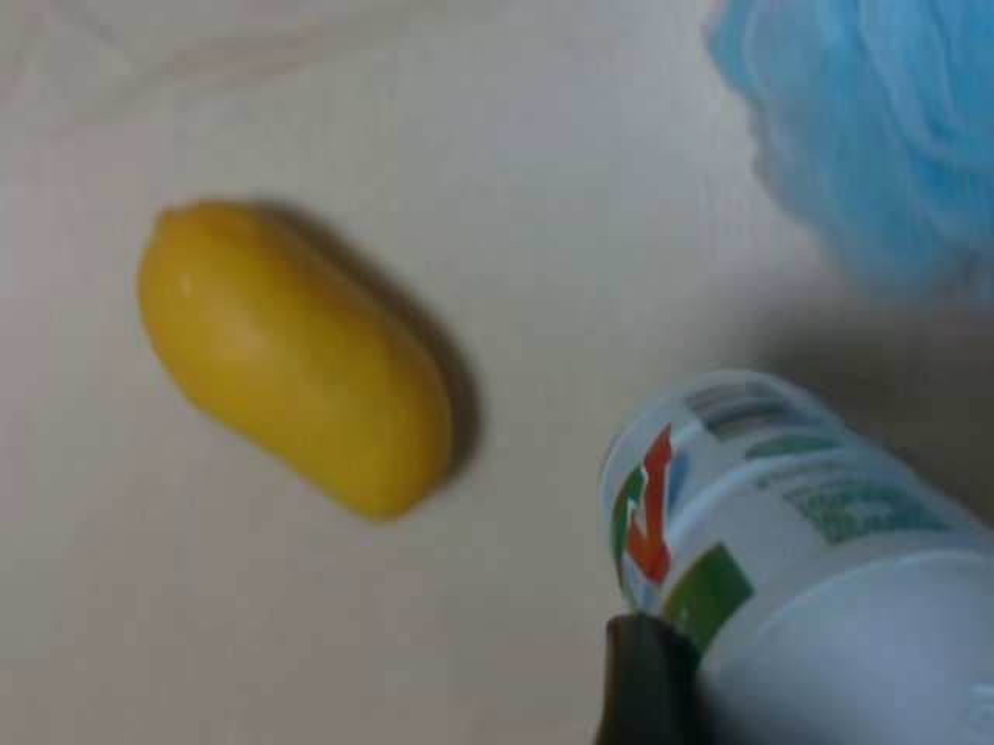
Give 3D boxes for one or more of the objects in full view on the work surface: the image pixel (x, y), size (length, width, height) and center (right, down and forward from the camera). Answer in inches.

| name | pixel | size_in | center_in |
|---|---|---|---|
| yellow mango | [267, 336] | [4.4, 2.2, 2.2] | [-2.4, -0.3, 12.0] |

